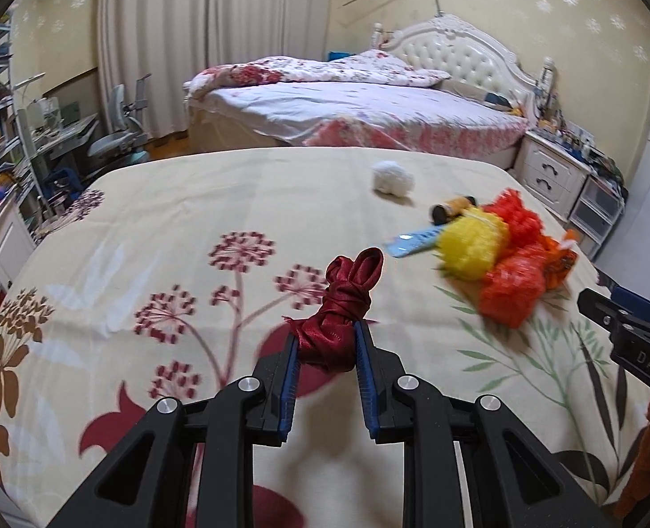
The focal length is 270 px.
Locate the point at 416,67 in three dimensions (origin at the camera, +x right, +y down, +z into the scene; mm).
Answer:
(864, -1864, 1982)

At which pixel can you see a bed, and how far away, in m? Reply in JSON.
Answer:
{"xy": [359, 108], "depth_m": 0.665}

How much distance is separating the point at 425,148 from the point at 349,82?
32.38 inches

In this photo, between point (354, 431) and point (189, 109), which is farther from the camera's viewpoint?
point (189, 109)

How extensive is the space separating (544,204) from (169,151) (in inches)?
121.16

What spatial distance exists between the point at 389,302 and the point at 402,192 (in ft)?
0.511

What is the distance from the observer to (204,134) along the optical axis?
1.618 metres

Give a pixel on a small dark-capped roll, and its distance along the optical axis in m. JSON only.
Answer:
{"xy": [451, 208], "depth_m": 0.258}

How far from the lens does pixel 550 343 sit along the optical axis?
16.4 centimetres

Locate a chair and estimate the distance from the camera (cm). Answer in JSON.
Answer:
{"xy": [119, 130], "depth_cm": 150.3}

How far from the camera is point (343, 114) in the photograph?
0.528m

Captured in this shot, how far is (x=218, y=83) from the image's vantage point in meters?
1.064

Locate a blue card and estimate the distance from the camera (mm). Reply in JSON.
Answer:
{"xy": [413, 239], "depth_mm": 243}

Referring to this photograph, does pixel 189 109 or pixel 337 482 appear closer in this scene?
pixel 337 482

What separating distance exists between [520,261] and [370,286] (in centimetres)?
12.8

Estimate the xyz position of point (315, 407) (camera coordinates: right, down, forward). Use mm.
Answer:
(-6, 80, 139)

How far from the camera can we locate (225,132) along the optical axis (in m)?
1.195

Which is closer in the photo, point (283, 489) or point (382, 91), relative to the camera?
point (283, 489)

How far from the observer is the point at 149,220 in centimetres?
26.0

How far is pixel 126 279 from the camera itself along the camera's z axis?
0.640 ft

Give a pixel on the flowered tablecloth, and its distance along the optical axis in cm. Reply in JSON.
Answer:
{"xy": [168, 215], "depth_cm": 26.6}

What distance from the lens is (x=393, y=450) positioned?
0.120m
